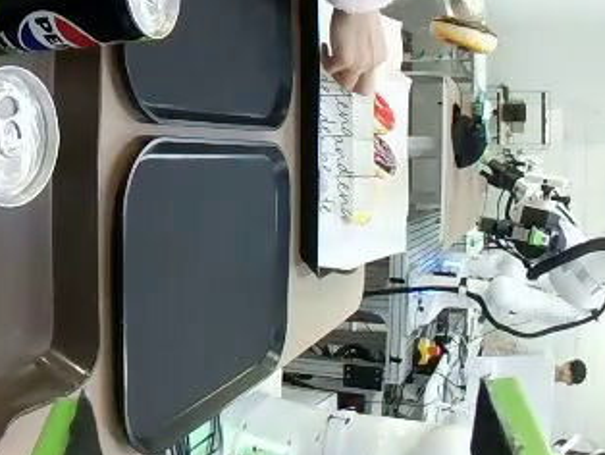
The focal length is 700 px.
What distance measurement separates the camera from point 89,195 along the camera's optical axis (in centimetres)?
44.2

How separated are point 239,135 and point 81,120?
0.275 m

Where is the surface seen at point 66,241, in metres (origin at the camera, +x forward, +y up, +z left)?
(0.440, -0.011, 0.154)

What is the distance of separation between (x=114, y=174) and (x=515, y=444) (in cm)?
43.8

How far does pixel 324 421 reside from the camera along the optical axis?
3.668 ft

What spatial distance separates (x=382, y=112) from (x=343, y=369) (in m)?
2.103

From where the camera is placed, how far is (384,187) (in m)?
1.069

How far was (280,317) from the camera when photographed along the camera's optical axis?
82.2 cm

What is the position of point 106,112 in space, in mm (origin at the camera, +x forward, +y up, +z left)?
(487, 82, 141)

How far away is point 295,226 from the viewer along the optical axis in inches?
34.57

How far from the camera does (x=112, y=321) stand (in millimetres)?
512

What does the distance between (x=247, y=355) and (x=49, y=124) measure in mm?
522

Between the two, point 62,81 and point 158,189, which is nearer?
point 62,81

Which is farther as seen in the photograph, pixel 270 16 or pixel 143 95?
pixel 270 16

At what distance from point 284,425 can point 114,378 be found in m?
0.662

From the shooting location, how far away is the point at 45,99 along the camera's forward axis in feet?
0.833

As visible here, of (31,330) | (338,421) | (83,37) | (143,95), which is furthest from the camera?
(338,421)

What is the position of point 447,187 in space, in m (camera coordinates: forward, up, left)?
(2.686, 0.149, -0.568)

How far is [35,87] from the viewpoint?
0.813 ft

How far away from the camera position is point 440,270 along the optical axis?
303.2cm

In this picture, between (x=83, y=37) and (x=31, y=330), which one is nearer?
(x=83, y=37)

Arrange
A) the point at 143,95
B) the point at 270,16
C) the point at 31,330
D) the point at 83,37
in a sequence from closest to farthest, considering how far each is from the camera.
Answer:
1. the point at 83,37
2. the point at 31,330
3. the point at 143,95
4. the point at 270,16

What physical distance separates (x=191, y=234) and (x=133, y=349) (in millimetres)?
125
